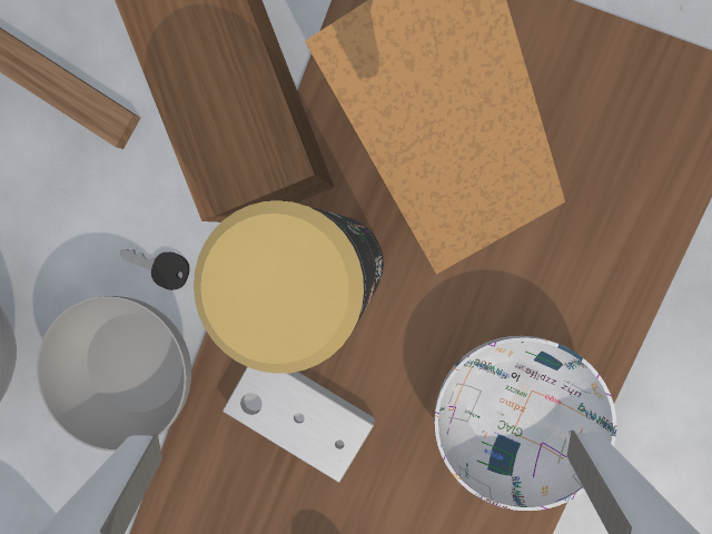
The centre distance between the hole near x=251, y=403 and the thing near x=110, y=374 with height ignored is 2.9 inches.
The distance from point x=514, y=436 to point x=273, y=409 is 5.2 inches.
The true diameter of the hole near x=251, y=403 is 0.5 inches.
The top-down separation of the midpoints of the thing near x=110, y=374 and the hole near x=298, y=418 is 4.0 inches.
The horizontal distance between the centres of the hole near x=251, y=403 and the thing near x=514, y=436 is 5.6 inches.
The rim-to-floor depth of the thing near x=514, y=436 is 1.1 inches.
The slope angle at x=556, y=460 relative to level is 44 degrees.
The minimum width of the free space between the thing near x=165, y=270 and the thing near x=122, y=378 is 0.6 inches.
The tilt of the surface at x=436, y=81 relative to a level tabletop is 37 degrees.
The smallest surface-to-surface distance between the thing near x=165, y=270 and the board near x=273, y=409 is 2.3 inches.
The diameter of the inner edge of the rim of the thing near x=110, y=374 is 3.2 inches.
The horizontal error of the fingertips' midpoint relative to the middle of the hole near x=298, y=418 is 2.8 inches.
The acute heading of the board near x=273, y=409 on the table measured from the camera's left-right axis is 30 degrees.
